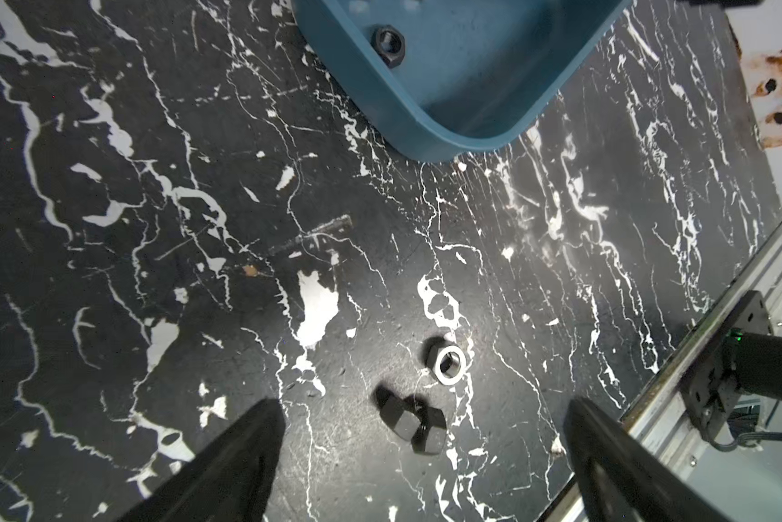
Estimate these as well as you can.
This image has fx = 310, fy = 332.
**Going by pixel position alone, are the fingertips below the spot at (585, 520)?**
no

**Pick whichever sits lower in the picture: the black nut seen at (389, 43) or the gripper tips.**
the gripper tips

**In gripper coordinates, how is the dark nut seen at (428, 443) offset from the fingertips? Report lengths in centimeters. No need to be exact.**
0 right; 9 down; 5 forward

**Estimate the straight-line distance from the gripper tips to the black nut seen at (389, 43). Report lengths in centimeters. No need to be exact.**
21

